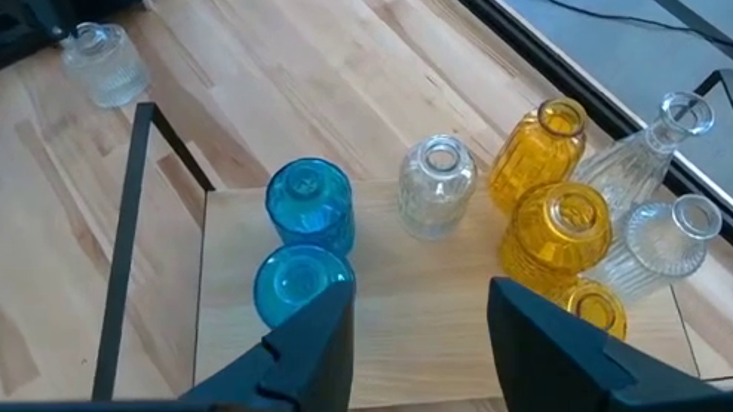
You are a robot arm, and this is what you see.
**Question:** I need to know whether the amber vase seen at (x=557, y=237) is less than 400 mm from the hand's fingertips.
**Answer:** Yes.

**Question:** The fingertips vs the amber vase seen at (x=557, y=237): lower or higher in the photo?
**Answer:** Lower.

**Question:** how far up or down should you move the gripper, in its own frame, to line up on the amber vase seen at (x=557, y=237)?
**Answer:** Down 73 mm.

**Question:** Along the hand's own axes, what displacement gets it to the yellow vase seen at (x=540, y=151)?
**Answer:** Right 111 mm, then down 26 mm, then forward 263 mm.

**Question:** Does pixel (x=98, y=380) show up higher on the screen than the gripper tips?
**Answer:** No.

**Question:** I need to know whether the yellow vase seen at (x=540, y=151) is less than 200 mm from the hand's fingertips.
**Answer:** No.

